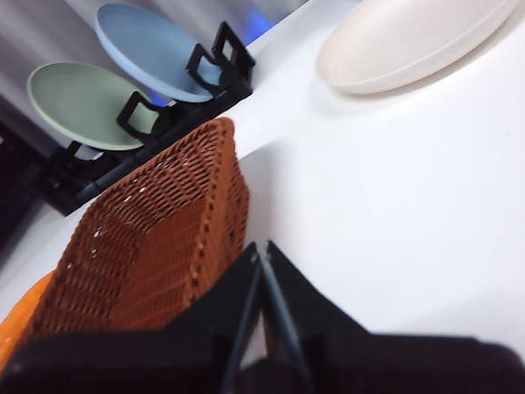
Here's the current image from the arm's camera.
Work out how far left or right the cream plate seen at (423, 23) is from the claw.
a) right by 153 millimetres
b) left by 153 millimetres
a
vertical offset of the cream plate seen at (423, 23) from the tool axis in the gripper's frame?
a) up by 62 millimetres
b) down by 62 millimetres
a
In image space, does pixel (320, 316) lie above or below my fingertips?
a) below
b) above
a
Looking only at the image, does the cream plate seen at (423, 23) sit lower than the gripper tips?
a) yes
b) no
b
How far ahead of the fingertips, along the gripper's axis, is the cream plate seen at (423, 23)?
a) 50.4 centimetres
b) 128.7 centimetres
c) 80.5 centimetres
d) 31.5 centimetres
d
